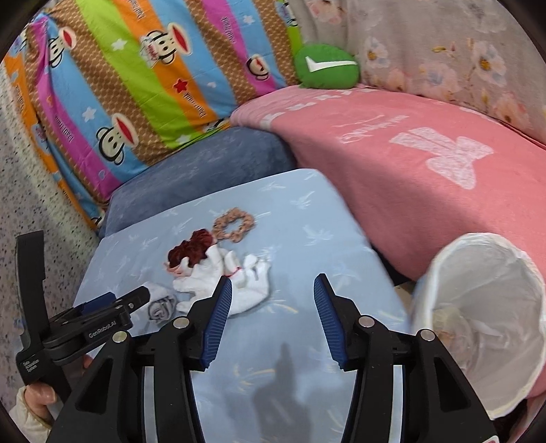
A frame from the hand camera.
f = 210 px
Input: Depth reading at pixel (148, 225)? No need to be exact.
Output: Depth: 19 inches.
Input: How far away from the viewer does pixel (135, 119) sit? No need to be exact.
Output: The depth is 28 inches.
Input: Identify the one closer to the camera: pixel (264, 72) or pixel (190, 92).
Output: Closer: pixel (190, 92)
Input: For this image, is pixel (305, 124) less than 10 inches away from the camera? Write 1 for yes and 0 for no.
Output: 0
